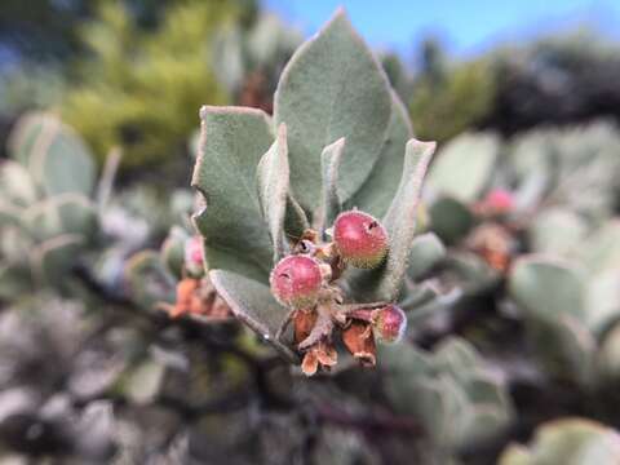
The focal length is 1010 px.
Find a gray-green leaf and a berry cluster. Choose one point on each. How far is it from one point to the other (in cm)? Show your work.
Gray-green leaf: pixel (333, 107), depth ≈ 14.4 cm
Berry cluster: pixel (328, 299), depth ≈ 13.1 cm
Gap in the image plane ≈ 2.6 cm
Depth gap = 14.4 − 13.1 = 1.3 cm
Distance = √(gap in the image plane² + depth gap²) = √(2.6² + 1.3²) = 2.9 cm
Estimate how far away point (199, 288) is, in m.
0.15
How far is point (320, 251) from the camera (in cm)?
13.2
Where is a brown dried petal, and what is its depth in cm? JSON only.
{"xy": [361, 342], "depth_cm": 12.9}
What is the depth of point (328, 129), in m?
0.14
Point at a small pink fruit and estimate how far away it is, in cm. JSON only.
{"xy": [359, 239], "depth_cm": 12.5}
